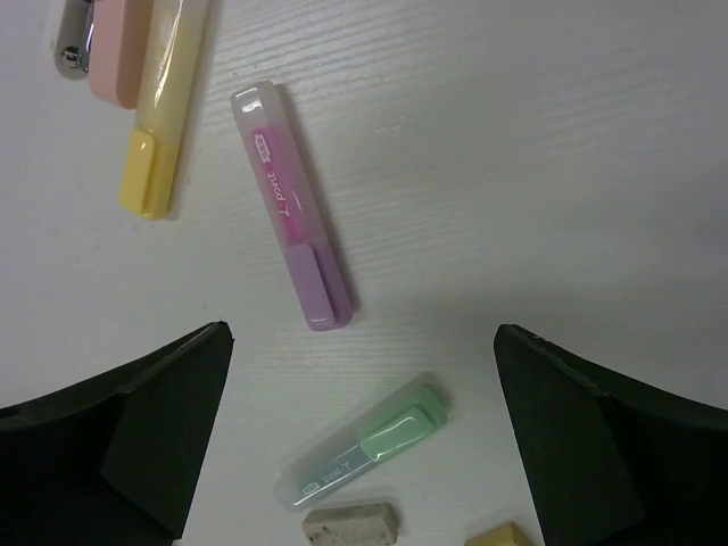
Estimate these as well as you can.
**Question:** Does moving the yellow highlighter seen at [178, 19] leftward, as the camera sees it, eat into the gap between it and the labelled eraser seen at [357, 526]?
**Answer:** no

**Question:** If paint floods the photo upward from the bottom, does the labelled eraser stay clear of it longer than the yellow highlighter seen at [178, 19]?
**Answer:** no

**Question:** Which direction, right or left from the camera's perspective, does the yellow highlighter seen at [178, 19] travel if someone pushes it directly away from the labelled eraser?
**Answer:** left

